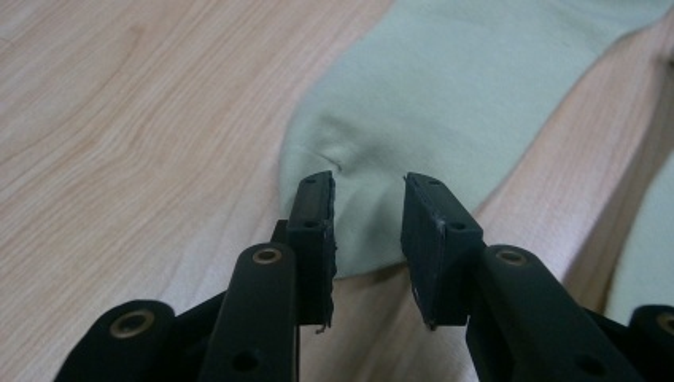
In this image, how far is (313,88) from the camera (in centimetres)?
13.7

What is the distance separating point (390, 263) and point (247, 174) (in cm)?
6.2

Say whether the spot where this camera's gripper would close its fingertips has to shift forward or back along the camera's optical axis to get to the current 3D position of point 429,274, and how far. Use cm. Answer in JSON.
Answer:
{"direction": "back", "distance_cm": 3.6}

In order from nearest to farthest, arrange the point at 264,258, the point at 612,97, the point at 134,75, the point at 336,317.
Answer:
the point at 264,258
the point at 336,317
the point at 612,97
the point at 134,75

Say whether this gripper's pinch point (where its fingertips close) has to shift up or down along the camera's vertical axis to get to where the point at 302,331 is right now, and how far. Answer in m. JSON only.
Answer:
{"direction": "down", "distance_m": 0.035}

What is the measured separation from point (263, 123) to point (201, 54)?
0.160ft

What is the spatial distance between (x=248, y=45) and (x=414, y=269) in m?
0.120

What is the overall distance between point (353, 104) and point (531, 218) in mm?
69

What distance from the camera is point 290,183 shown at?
113 mm

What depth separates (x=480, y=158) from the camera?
4.77 inches

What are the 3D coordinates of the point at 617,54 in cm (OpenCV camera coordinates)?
(10.9, -5.3, 13.3)

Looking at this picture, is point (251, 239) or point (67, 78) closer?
point (251, 239)

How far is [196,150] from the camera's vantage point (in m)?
0.133

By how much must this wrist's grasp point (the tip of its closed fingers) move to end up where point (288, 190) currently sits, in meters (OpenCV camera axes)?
(-0.026, -0.008, 0.004)

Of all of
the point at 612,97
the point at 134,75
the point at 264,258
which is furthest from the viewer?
the point at 134,75

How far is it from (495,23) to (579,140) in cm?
6.1

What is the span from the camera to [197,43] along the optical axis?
0.505 ft

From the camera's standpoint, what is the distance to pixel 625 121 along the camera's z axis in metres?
0.122

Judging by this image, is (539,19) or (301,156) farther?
(539,19)

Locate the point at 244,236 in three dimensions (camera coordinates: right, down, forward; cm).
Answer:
(-3.2, 1.5, 11.8)

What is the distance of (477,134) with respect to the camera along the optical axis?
4.91 inches

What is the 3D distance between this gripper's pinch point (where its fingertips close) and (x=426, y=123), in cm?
4.1

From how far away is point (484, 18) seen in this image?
145mm

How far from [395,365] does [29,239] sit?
13.5 cm

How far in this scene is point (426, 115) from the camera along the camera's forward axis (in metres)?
0.127

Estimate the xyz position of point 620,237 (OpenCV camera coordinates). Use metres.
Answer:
(0.089, 0.015, 0.107)

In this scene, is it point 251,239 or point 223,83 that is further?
point 223,83
